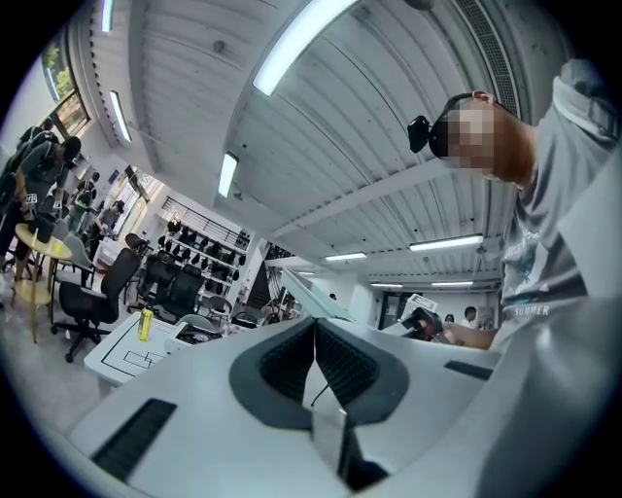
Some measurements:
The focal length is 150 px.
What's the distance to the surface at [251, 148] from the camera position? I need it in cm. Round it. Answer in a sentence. The surface at [251, 148] has a depth from the camera of 182 centimeters.
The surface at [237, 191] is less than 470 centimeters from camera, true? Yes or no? yes
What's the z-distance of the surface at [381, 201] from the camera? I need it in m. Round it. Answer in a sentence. Measured from the camera, the surface at [381, 201] is 2.15 meters away.
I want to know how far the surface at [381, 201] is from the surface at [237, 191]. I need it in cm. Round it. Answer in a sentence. The direct distance between the surface at [381, 201] and the surface at [237, 191] works out to 287 centimeters.
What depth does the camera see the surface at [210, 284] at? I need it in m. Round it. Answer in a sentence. The distance between the lens and the surface at [210, 284] is 2.88 meters.
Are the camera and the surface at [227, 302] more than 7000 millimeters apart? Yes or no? no
